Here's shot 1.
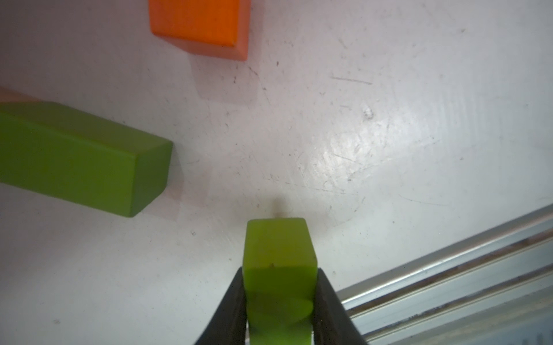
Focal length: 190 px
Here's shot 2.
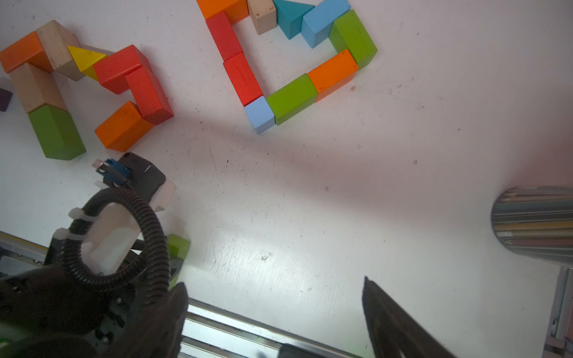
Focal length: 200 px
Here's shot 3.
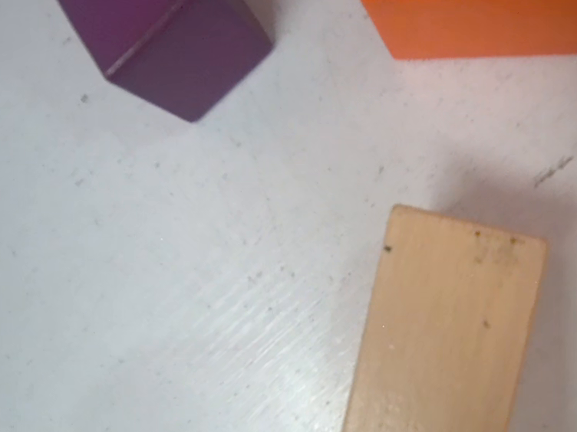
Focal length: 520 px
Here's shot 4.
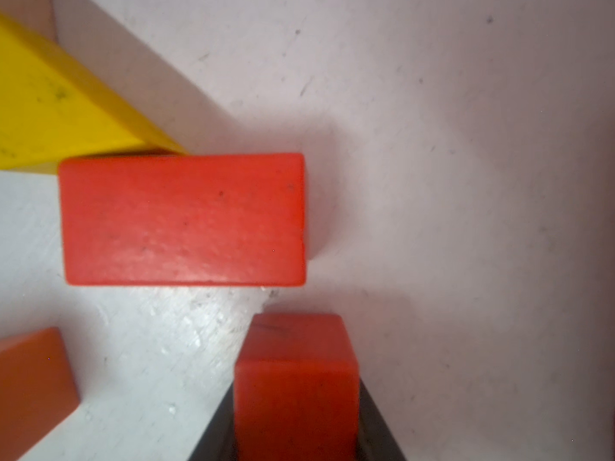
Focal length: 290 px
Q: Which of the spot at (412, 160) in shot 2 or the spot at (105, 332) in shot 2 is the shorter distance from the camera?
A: The spot at (105, 332) in shot 2.
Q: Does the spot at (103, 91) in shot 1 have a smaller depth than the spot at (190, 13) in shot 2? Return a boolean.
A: True
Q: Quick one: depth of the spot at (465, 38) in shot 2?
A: 28.9 centimetres.
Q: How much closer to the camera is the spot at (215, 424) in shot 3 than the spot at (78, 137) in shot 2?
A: 14.8 centimetres.
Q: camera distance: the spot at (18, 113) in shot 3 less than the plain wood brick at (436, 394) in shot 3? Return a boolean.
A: False
